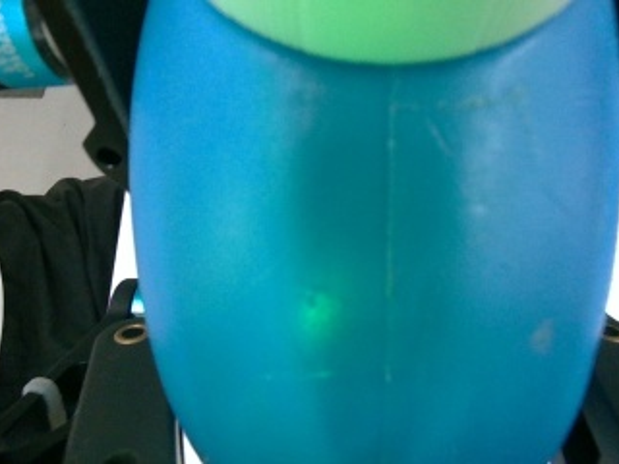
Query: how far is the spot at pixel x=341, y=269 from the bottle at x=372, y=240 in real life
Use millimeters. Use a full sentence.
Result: Measured in 3D, the distance from the bottle at x=372, y=240 to the spot at pixel x=341, y=269 is 5 millimetres.
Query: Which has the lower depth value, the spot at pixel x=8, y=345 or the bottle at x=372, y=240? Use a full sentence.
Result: Checking the spot at pixel x=8, y=345 against the bottle at x=372, y=240, the one with less depth is the bottle at x=372, y=240.
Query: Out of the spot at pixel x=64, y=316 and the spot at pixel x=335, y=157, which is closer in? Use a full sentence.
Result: Comparing the spot at pixel x=64, y=316 and the spot at pixel x=335, y=157, the smaller distance from the camera belongs to the spot at pixel x=335, y=157.
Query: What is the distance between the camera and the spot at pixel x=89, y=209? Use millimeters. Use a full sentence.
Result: From where the picture was taken, the spot at pixel x=89, y=209 is about 400 millimetres away.
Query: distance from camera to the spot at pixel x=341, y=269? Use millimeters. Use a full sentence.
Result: Measured from the camera, the spot at pixel x=341, y=269 is 50 millimetres away.
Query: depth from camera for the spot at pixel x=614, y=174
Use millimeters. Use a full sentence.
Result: Judging by eye, the spot at pixel x=614, y=174 is 53 millimetres from the camera.
